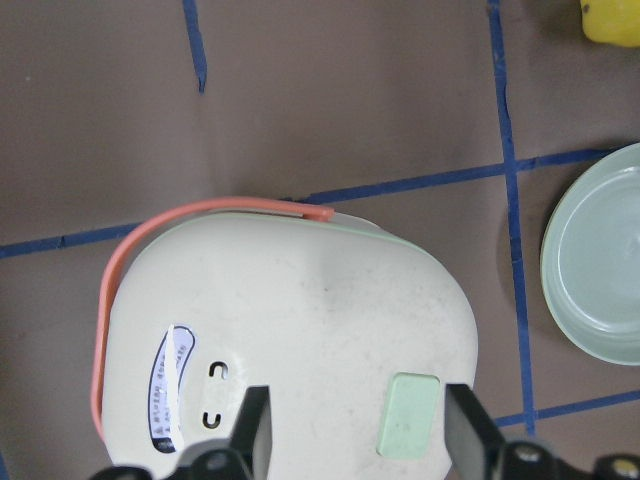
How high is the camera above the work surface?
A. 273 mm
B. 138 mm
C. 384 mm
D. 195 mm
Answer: C.
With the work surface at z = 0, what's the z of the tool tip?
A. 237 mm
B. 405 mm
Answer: A.
